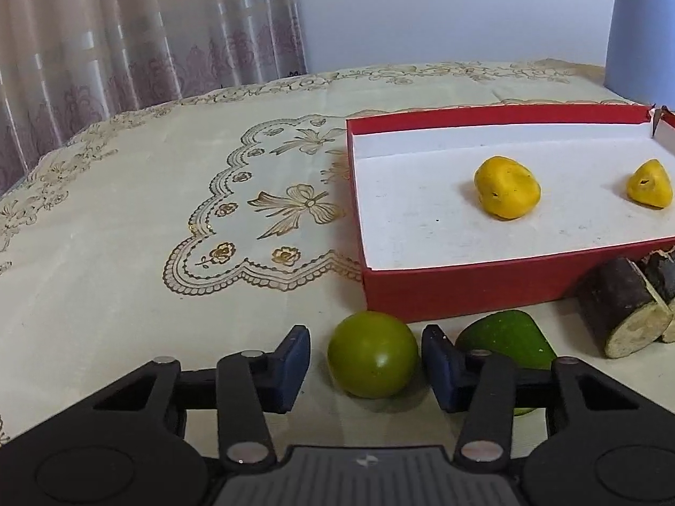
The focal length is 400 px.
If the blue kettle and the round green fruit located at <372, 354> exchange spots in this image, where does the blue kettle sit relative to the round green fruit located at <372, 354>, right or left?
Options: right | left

left

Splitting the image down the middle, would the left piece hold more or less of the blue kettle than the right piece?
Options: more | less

less

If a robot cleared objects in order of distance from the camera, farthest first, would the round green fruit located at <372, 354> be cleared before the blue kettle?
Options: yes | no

no

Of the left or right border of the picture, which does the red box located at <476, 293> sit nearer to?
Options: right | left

right

